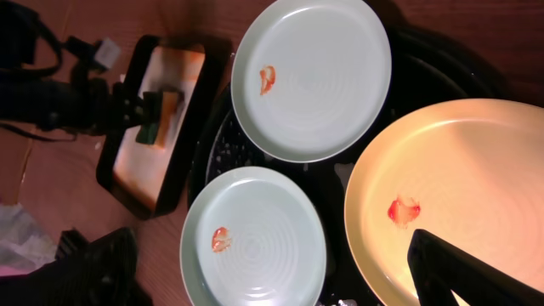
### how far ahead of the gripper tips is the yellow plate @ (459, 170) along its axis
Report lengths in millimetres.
About 126 millimetres along the axis.

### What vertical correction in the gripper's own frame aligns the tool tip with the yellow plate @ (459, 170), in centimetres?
Move 4 centimetres down.

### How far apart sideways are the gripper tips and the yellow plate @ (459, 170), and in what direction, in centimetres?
Probably 15 centimetres to the right.

